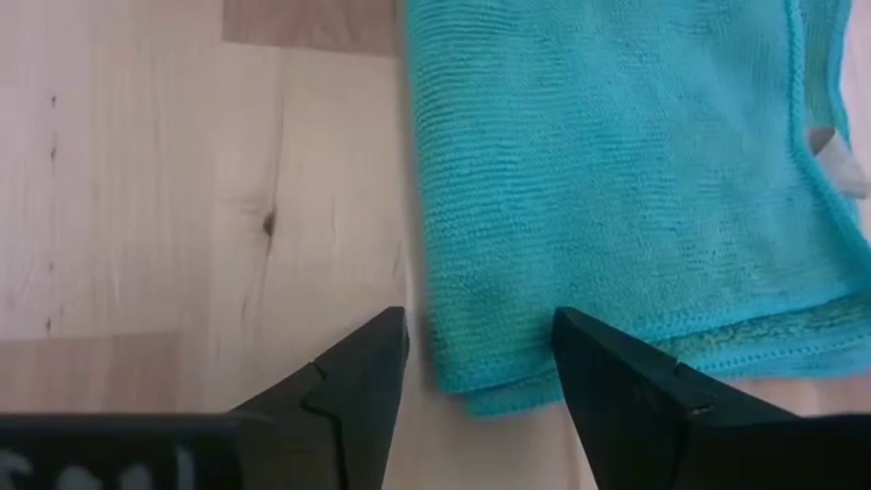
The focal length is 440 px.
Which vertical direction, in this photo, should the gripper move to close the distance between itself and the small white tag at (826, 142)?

Up

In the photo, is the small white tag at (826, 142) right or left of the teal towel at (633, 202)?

Right

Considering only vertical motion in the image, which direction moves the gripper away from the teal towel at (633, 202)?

Down

